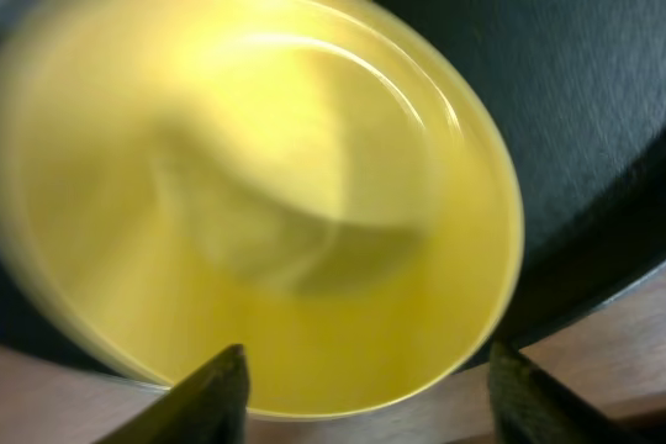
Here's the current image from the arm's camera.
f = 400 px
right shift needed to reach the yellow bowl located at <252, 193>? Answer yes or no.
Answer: No
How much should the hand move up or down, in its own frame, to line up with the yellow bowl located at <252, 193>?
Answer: Up 23 millimetres
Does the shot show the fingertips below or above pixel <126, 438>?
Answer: Above
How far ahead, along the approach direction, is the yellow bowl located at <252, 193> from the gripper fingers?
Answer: Approximately 52 millimetres
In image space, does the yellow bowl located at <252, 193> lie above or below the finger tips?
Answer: Above
